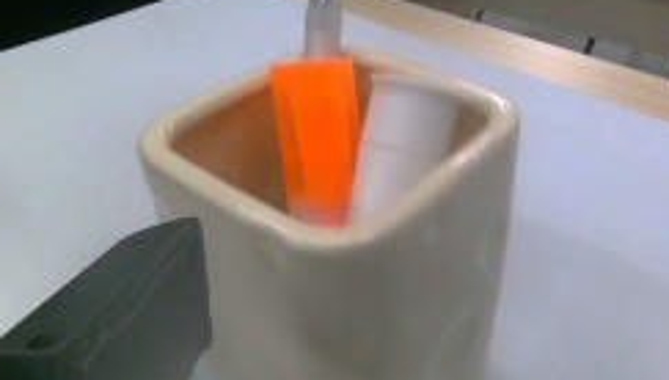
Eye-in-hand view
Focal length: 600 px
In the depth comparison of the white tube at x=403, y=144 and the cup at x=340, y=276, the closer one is the cup.
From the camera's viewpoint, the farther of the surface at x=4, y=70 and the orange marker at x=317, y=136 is the surface at x=4, y=70.
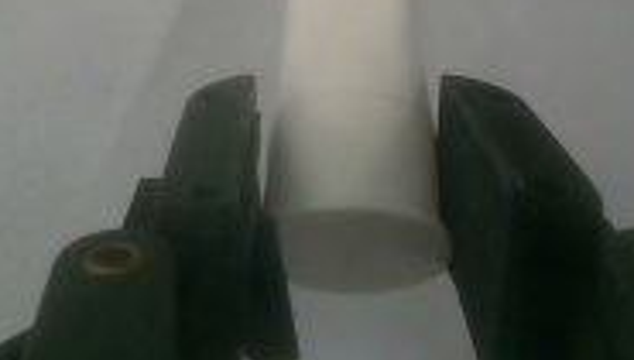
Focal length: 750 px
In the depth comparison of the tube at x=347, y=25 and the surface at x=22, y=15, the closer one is the tube at x=347, y=25.
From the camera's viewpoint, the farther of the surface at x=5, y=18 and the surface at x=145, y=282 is the surface at x=5, y=18.
